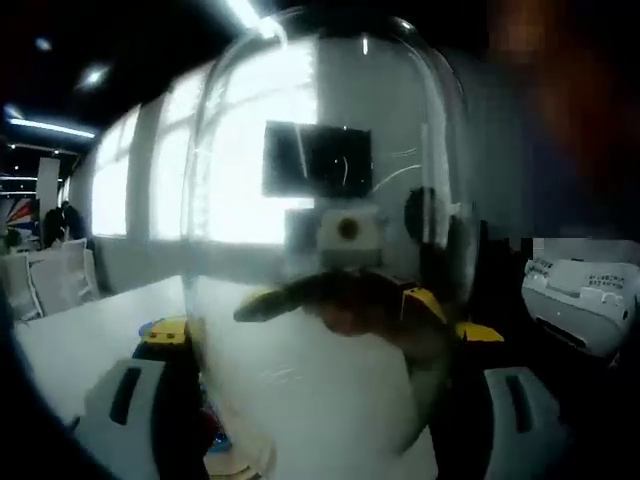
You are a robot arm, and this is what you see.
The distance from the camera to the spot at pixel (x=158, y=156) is one hundred fifty-three centimetres.
